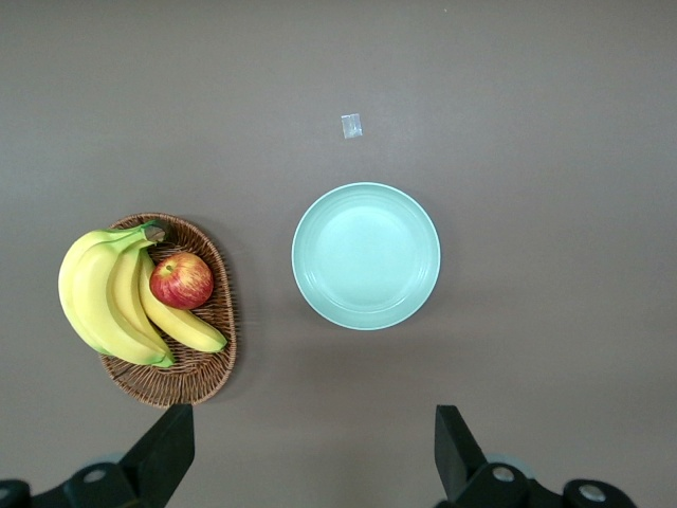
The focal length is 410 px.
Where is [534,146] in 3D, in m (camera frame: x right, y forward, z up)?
(0.253, 0.534, 0.147)

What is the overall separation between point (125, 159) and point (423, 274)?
44.6 centimetres

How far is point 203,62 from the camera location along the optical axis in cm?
54.9

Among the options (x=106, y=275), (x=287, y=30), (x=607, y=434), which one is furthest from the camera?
(x=607, y=434)

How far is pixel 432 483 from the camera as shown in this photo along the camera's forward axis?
60.4 cm

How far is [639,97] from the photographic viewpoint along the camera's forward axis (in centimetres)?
51.7

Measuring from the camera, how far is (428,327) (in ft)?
1.887

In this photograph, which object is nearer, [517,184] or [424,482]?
[517,184]

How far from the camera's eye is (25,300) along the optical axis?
2.009 ft

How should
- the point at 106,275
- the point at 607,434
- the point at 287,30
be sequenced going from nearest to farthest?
the point at 106,275 → the point at 287,30 → the point at 607,434

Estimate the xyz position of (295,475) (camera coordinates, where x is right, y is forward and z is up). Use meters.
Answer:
(-0.070, 0.619, -0.329)

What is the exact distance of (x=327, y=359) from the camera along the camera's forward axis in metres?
0.592

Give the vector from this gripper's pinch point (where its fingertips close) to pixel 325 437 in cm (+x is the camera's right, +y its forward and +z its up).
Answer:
(-1.4, 44.3, -20.4)

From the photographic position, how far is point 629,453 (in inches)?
22.74

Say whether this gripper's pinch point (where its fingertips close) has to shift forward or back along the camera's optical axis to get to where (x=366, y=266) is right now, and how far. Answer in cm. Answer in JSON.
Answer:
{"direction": "forward", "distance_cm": 40.0}

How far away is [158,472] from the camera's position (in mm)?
121

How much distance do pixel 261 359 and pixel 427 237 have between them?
0.967ft

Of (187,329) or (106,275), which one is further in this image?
(187,329)

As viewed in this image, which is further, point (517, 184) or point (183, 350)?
point (183, 350)

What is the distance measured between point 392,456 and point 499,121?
49.5 centimetres

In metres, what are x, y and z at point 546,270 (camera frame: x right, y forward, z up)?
(0.277, 0.553, -0.016)

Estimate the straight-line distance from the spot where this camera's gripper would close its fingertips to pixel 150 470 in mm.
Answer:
65

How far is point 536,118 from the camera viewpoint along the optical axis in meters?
0.529

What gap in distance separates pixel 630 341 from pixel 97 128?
2.614 ft

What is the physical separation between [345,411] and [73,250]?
1.371ft

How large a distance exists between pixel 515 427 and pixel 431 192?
0.357 metres

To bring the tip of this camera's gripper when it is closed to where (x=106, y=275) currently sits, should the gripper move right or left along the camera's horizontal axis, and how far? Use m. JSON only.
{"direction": "left", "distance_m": 0.273}
